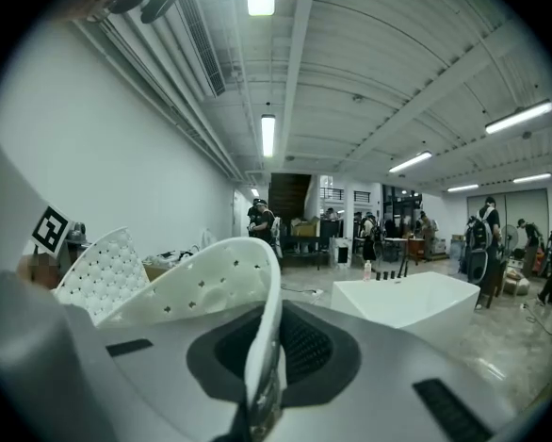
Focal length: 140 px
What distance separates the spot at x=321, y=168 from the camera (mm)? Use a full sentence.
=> In this image, the depth of the spot at x=321, y=168 is roughly 3980 mm.
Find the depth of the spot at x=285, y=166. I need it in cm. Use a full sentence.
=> Seen from the camera, the spot at x=285, y=166 lies at a depth of 395.9 cm.
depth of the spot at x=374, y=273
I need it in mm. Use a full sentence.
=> The spot at x=374, y=273 sits 2874 mm from the camera.
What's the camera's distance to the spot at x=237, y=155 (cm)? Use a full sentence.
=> Measured from the camera, the spot at x=237, y=155 is 353.8 cm away.
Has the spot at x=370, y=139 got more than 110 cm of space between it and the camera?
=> Yes.
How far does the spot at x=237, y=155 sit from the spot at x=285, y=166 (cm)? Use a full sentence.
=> The Euclidean distance from the spot at x=285, y=166 to the spot at x=237, y=155 measures 135.6 cm.
